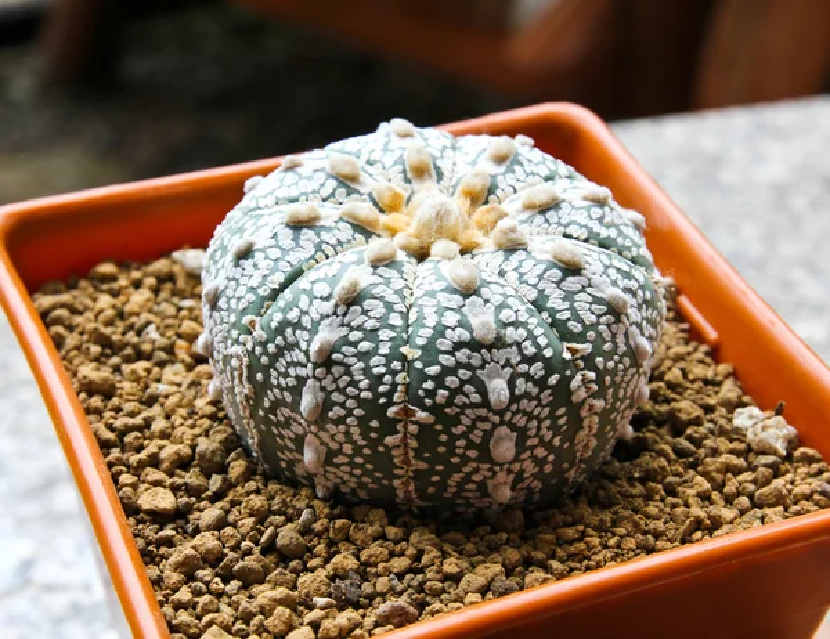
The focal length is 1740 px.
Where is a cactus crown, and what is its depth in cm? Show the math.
Position in the image: (432, 318)
Edges: (204, 306), (656, 335)
Size in the image = √((656 − 204)² + (335 − 306)²) = 453 px
Actual size ≈ 6.4 cm
Depth = focal length × actual size ÷ size in the image = 1740 × 6.4 ÷ 453 = 24.6 cm
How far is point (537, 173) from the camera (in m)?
0.264
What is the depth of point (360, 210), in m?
0.249
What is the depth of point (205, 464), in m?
0.267
